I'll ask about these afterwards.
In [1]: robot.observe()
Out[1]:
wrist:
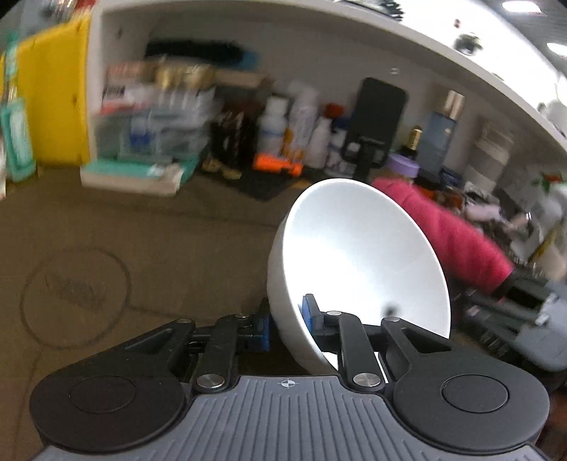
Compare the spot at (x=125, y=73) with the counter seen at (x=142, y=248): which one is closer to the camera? the counter seen at (x=142, y=248)
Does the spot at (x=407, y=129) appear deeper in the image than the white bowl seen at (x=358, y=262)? yes
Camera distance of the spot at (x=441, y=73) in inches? 13.2 inches
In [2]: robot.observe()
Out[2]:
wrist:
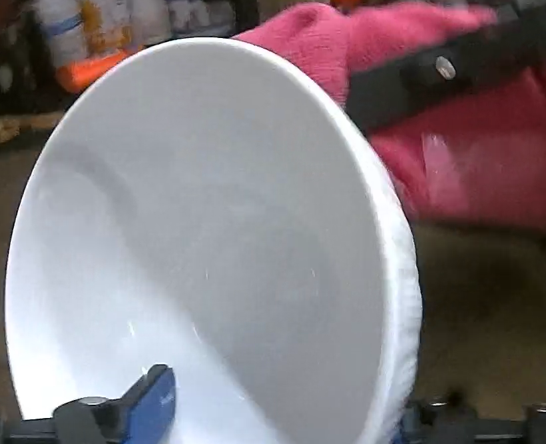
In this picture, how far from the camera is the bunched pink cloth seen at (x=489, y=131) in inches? 5.8 inches
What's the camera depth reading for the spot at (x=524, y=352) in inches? 6.6 inches
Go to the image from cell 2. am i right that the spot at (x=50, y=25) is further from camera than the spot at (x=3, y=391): yes
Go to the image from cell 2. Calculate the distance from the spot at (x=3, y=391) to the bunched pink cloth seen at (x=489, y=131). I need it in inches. 7.7 inches
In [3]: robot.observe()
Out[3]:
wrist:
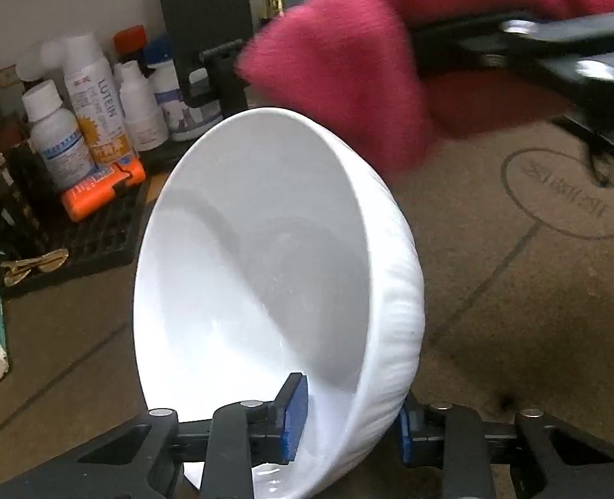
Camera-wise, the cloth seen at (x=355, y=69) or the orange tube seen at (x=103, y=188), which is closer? the cloth
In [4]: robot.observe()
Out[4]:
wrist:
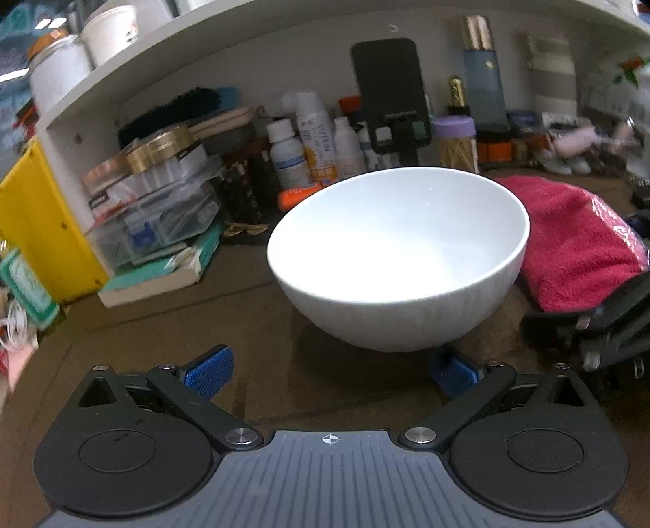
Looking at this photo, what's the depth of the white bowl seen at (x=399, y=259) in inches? 6.9 inches
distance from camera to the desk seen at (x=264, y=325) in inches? 8.0 inches
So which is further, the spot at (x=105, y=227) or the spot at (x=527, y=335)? the spot at (x=105, y=227)
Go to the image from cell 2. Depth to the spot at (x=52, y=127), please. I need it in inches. 11.6 inches
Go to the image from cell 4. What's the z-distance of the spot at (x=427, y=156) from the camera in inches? 12.1 inches
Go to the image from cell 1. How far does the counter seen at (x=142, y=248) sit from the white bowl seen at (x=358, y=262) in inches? 7.0 inches
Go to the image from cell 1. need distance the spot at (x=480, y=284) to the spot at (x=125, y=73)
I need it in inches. 16.7 inches
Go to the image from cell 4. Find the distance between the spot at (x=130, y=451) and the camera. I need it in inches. 1.9 inches
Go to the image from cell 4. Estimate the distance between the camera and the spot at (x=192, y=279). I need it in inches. 10.4 inches
